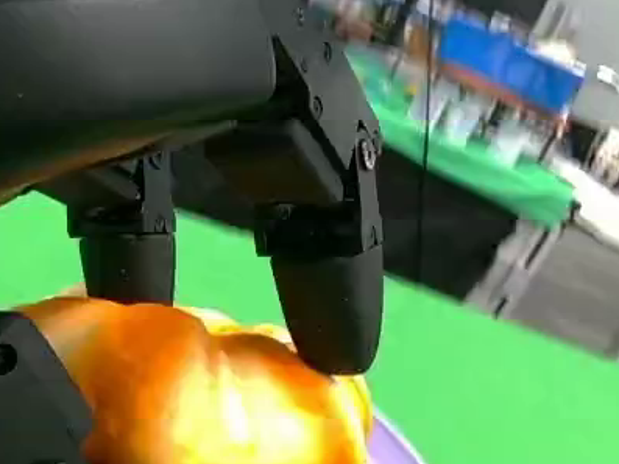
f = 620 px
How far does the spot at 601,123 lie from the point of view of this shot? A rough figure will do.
about 1189 mm
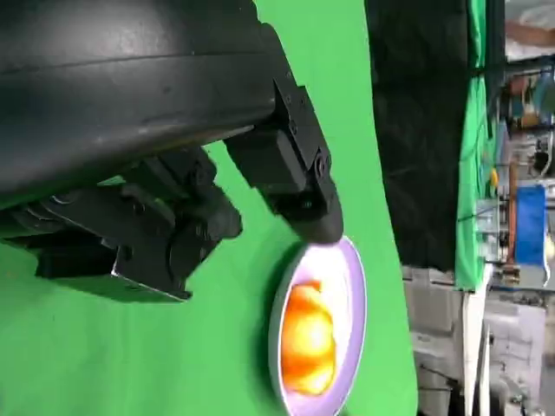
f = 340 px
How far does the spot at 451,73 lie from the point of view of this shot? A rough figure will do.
about 804 mm
